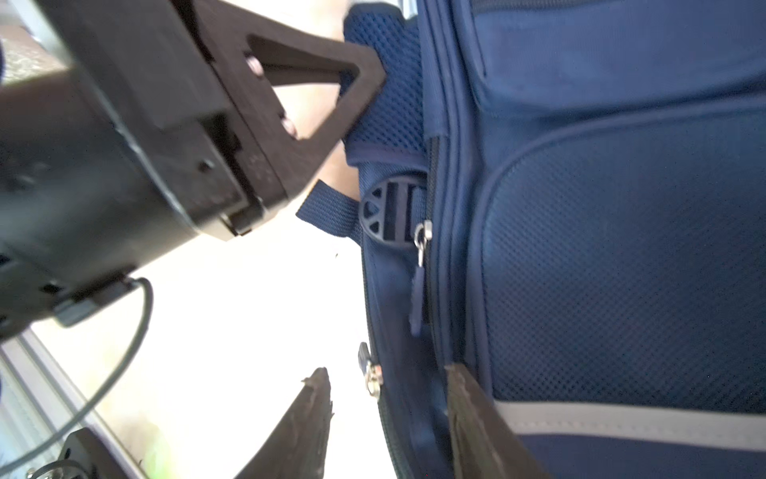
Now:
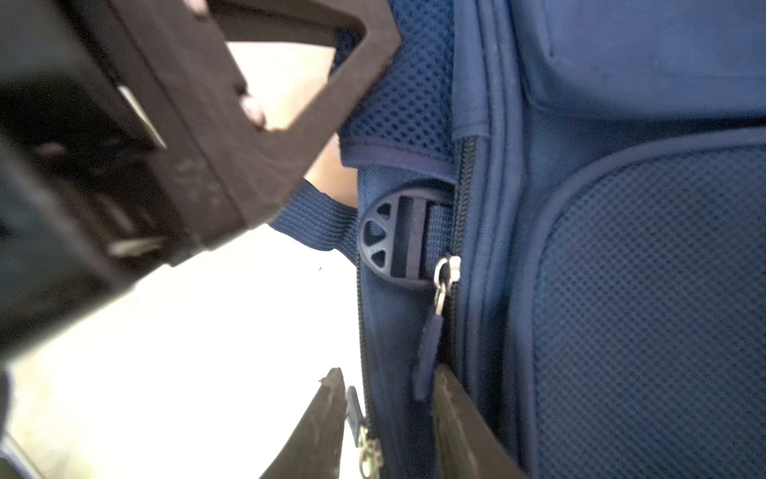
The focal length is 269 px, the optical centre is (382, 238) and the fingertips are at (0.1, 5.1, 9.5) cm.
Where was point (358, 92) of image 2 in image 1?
[356, 112]
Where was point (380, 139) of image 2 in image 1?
[373, 144]
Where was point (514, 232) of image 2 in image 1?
[470, 201]
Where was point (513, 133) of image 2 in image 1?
[464, 132]
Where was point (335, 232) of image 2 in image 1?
[347, 221]
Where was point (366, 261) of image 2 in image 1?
[366, 231]
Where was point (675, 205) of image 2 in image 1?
[578, 171]
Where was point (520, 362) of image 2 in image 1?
[474, 291]
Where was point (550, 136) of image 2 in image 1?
[501, 131]
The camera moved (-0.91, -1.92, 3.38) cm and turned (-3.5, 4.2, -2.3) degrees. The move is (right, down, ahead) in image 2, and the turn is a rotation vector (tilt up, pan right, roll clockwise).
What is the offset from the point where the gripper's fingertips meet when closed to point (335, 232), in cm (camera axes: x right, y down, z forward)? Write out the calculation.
In image 1: (347, 221)
Lens distortion: small
Corrected for the turn = (347, 221) rotated by (3.5, -4.2, 2.3) degrees = (328, 202)
Disparity in y = 202 − 232 = -30 px
Pixels from centre = 202 − 238 = -36 px
Depth = (focal length × move down − pixels from centre × move ahead) / disparity = (269 × (-1.92) − (-36) × 3.38) / (-30) = (-516.48 − (-121.68)) / (-30) = -394.8 / (-30) = 13.2 cm
Right of the camera = (x − centre x) × depth / focal length = (335 − 382) × 13.2 / 269 = -2.3 cm
Down from the camera = (y − centre y) × depth / focal length = (232 − 238) × 13.2 / 269 = -0.3 cm
Offset = (right, down, depth) − fingertips = (-2.3, -0.3, 13.2) − (0.1, 5.1, 9.5) = (-2.4, -5.4, 3.7) cm
Between the fingers? no
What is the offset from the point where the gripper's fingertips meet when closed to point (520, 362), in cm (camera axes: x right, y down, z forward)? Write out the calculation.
In image 1: (474, 291)
Lens distortion: small
Corrected for the turn = (474, 291) rotated by (3.5, -4.2, 2.3) degrees = (450, 276)
Disparity in y = 276 − 362 = -86 px
Pixels from centre = 276 − 238 = 38 px
Depth = (focal length × move down − pixels from centre × move ahead) / disparity = (269 × (-1.92) − 38 × 3.38) / (-86) = (-516.48 − 128.44) / (-86) = -644.92 / (-86) = 7.5 cm
Right of the camera ≈ 3.9 cm
Down from the camera ≈ 3.2 cm
Offset = (right, down, depth) − fingertips = (3.9, 3.2, 7.5) − (0.1, 5.1, 9.5) = (3.8, -1.9, -2.0) cm
Between the fingers? no
